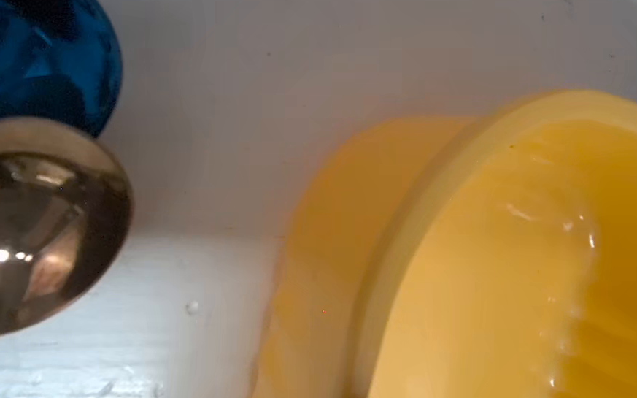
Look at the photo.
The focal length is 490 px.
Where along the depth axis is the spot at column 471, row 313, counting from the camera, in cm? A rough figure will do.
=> 18
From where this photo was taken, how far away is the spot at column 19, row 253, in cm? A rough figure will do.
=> 9
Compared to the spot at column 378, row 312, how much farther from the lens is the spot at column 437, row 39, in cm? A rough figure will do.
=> 7
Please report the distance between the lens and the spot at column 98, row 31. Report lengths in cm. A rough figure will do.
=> 10
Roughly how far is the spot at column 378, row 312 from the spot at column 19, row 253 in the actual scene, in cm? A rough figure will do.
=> 7
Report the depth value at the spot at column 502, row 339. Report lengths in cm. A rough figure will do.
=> 19
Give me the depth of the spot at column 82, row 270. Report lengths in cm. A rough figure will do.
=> 10
